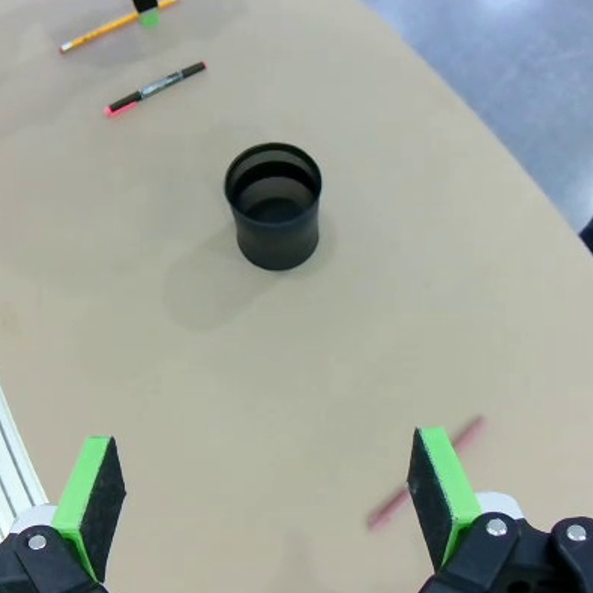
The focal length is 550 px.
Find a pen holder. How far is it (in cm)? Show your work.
Pixel: (272, 186)
Edges: (273, 143), (273, 269)
Size in the image = 269 − 143 = 126 px
Real size ≈ 12.0 cm
Depth = focal length × real size ÷ size in the image = 550 × 12.0 ÷ 126 = 52.4 cm
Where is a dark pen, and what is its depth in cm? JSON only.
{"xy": [194, 68], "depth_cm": 62.5}
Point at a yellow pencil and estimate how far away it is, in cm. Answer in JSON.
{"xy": [117, 23], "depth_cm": 67.2}
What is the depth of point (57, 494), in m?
0.469
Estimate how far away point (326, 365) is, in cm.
49.4
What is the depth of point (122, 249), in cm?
55.2
